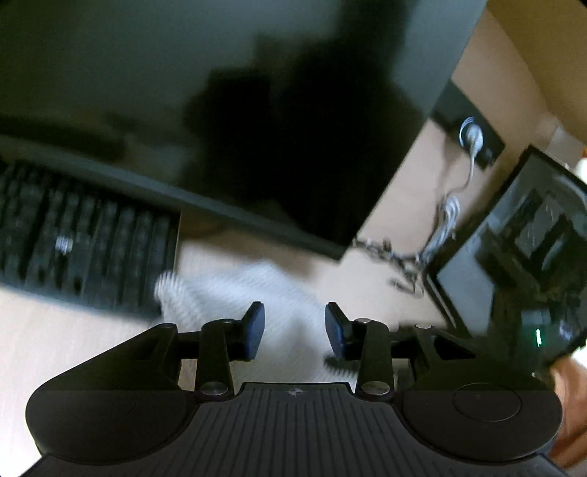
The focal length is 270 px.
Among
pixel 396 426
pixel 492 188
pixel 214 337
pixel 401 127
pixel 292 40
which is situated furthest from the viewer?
pixel 492 188

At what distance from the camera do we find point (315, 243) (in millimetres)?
272

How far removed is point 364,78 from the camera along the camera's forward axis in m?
0.19

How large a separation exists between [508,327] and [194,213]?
0.54 m

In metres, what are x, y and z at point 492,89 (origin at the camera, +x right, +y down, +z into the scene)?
(0.388, -0.302, 0.369)

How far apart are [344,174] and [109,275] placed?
225 millimetres

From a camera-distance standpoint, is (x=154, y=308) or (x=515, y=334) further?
(x=515, y=334)

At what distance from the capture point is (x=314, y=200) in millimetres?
245

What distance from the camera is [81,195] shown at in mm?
196

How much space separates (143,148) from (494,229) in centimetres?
59.9

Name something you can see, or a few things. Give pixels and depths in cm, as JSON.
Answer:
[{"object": "dark computer case", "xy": [514, 264], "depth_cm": 40.4}]

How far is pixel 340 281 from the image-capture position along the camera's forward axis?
425 millimetres

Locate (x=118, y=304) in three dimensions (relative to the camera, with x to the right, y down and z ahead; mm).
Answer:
(-147, 51, 188)

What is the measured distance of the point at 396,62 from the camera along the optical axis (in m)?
0.18

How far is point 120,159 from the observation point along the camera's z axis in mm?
180

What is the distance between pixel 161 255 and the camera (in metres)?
0.23

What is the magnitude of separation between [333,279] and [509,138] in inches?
20.17

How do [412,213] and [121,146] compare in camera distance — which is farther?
[412,213]
